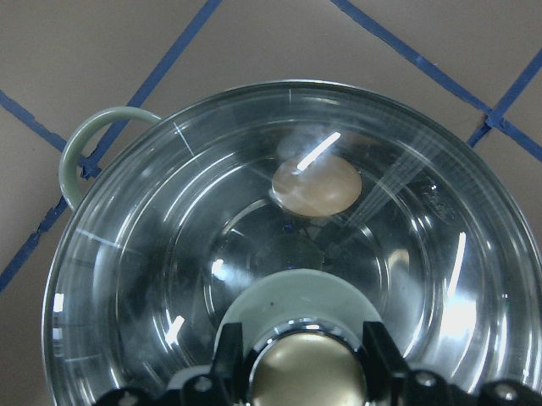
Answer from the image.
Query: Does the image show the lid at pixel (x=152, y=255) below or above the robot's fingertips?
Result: Above.
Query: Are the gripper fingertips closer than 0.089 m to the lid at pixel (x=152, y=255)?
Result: No.
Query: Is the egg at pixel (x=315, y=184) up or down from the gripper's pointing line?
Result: Up.
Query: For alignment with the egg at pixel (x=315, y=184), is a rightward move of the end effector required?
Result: Yes.
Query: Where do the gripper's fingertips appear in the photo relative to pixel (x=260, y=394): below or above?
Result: Above.
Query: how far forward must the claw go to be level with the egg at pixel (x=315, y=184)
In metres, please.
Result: 0.110 m.
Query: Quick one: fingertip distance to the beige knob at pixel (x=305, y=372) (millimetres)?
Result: 27 mm.
